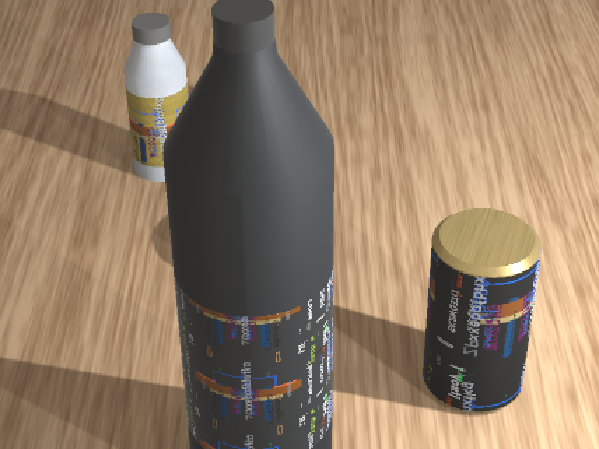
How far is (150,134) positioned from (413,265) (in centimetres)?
23.8

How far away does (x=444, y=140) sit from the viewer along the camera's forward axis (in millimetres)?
1023

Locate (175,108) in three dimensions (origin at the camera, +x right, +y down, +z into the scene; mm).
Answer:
(-99, -93, 941)

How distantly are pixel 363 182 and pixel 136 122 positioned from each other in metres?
0.192

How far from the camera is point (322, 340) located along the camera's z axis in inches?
25.74

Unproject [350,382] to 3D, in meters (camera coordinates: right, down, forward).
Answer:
(0.034, 0.106, 0.793)

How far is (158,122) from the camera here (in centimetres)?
94.2

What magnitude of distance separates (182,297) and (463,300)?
0.179 meters

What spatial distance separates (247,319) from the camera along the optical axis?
24.24 inches

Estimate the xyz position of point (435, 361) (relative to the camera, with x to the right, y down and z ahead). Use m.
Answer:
(0.087, 0.087, 0.758)

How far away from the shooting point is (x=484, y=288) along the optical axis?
70.1 centimetres

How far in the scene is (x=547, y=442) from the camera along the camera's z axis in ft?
2.461

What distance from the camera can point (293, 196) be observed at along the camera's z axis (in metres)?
0.575

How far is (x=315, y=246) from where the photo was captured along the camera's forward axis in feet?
1.991

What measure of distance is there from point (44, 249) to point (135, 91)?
143mm

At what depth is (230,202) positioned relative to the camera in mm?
570

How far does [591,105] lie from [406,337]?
0.357 m
